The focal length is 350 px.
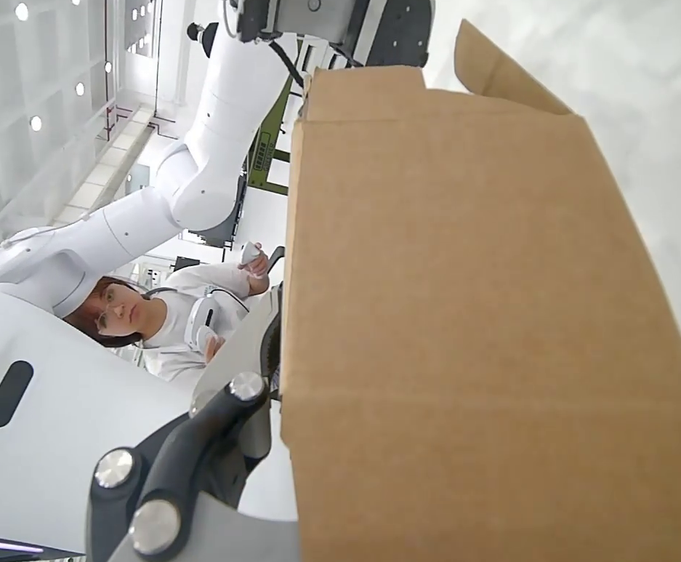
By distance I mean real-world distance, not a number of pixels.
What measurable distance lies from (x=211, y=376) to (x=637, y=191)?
292 mm

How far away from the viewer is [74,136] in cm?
517.6

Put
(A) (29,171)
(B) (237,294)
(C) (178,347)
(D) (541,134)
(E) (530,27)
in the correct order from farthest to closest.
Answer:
(A) (29,171), (B) (237,294), (C) (178,347), (E) (530,27), (D) (541,134)

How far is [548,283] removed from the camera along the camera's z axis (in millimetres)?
67

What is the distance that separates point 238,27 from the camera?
208 mm

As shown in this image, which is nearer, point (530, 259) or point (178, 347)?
point (530, 259)

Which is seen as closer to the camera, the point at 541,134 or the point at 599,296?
the point at 599,296

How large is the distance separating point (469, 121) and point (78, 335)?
0.480 metres

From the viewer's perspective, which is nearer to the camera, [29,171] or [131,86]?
[29,171]

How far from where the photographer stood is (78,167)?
524.4cm

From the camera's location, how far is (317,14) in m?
0.228

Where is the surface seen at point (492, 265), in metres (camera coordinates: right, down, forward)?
(0.029, -0.003, 0.069)

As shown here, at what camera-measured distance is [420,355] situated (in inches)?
2.41

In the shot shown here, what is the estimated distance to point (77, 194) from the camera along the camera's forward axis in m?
5.203

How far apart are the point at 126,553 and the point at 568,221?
10.2 cm

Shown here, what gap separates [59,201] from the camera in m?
5.003

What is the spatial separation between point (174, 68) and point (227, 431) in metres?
7.133

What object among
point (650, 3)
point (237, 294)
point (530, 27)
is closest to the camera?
point (650, 3)

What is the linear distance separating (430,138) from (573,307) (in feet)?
0.171

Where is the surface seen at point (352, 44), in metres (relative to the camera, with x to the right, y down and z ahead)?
(0.008, -0.165, 0.242)

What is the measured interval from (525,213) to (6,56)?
607.4 centimetres

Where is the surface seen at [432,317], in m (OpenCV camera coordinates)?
(0.016, 0.007, 0.064)

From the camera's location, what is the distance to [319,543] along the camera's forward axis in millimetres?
48
